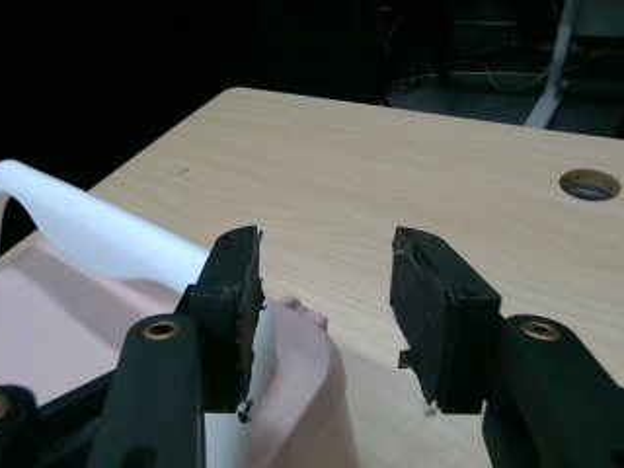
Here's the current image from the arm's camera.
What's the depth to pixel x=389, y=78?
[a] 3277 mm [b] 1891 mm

b

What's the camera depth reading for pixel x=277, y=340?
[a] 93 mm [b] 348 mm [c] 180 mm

c

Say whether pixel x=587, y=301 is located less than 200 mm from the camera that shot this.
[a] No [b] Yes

a

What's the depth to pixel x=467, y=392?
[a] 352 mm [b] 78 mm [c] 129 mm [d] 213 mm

b

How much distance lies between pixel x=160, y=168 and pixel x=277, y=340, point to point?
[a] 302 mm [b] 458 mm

b

